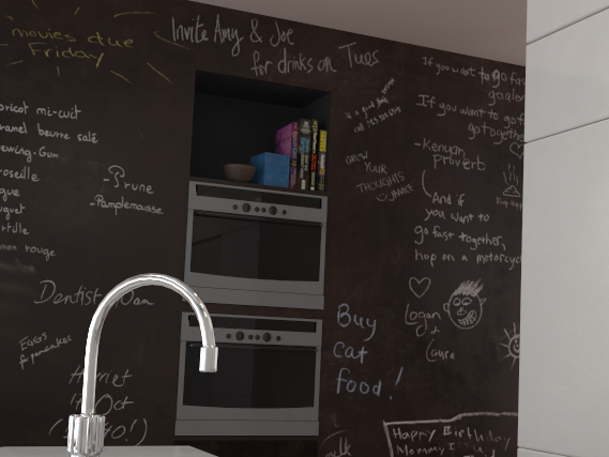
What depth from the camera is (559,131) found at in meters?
2.73

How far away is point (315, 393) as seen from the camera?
378 cm

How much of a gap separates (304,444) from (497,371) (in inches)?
38.0

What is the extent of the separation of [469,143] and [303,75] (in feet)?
2.71

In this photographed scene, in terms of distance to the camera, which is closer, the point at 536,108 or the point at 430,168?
the point at 536,108

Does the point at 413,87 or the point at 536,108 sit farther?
the point at 413,87

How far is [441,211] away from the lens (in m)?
4.10

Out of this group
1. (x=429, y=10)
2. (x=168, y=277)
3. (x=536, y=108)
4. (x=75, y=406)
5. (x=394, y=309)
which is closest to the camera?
(x=168, y=277)

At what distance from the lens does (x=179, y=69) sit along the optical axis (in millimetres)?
3700

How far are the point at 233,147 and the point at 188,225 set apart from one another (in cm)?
59

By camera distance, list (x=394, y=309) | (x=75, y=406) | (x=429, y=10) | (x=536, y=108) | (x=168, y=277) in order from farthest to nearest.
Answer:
(x=394, y=309) → (x=429, y=10) → (x=75, y=406) → (x=536, y=108) → (x=168, y=277)

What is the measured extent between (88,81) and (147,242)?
63cm

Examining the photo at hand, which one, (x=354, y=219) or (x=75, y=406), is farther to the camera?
(x=354, y=219)

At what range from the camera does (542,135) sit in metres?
2.81

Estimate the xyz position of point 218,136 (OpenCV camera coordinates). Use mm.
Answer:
(-365, -392, 4082)

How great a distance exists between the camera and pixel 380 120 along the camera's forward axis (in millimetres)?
4027

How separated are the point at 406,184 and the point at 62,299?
4.94 feet

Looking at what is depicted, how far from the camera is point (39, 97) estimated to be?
137 inches

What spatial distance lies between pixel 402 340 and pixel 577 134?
1.55 metres

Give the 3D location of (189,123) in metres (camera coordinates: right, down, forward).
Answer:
(-0.44, -0.40, 3.70)

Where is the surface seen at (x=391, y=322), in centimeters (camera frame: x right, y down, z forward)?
(36, 39, 395)

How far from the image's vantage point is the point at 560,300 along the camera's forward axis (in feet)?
8.70

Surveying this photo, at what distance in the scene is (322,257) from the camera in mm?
3849
